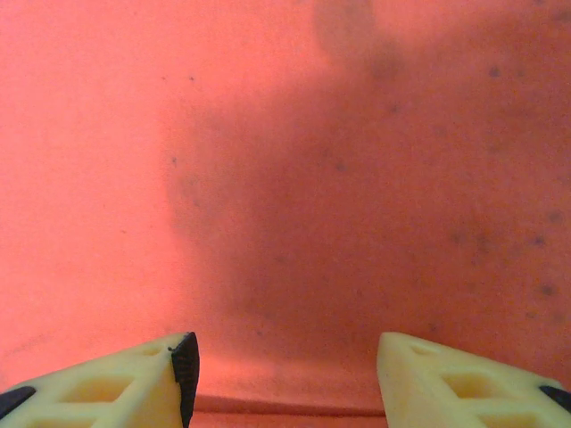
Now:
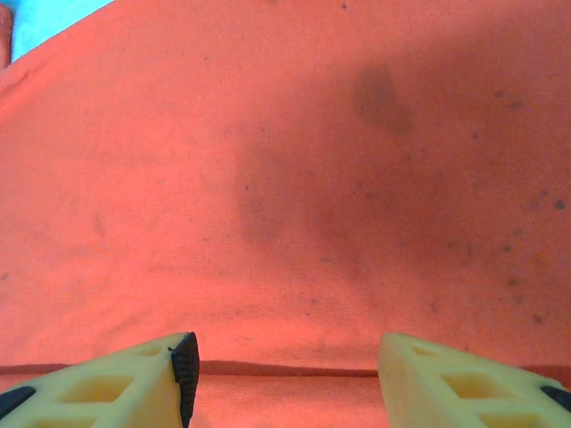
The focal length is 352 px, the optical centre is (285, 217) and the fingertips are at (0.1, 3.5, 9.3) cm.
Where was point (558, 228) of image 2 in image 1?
out of view
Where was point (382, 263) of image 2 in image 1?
[358, 262]
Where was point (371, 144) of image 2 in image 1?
[341, 93]
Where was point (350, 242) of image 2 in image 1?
[313, 235]
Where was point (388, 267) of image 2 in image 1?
[367, 270]
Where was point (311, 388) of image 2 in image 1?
out of view
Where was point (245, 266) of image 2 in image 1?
[175, 267]
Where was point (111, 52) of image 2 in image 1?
out of view
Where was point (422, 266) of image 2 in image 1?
[413, 264]
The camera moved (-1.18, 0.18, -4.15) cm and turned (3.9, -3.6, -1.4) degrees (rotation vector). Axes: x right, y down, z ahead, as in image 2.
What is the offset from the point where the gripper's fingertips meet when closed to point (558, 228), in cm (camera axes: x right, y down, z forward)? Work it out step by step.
Match in image 1: out of view, so can't triangulate
Depth ≈ 11.2 cm
Right of the camera = (x − centre x) × depth / focal length = (558 − 285) × 11.2 / 352 = 8.7 cm
Down from the camera = (y − centre y) × depth / focal length = (228 − 217) × 11.2 / 352 = 0.3 cm
From the fingertips = (right, down, depth) − fingertips = (8.7, 0.3, 11.2) − (0.1, 3.5, 9.3) = (8.6, -3.2, 1.9) cm
Between the fingers? no
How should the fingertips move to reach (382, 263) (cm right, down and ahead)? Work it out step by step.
Match in image 1: (358, 262)
Lens distortion: small
Without the rotation = (358, 262) rotated by (-3.9, 3.6, 1.4) degrees = (381, 290)
Parallax in y = 290 − 263 = 27 px
Pixels from centre = 290 − 217 = 73 px
Depth = (focal length × move down − pixels from centre × move ahead) / parallax = (352 × 0.18 − 73 × (-4.15)) / 27 = (63.36 − (-302.95)) / 27 = 366.31 / 27 = 13.6 cm
Right of the camera = (x − centre x) × depth / focal length = (382 − 285) × 13.6 / 352 = 3.7 cm
Down from the camera = (y − centre y) × depth / focal length = (263 − 217) × 13.6 / 352 = 1.8 cm
From the fingertips = (right, down, depth) − fingertips = (3.7, 1.8, 13.6) − (0.1, 3.5, 9.3) = (3.6, -1.7, 4.3) cm
Between the fingers? no
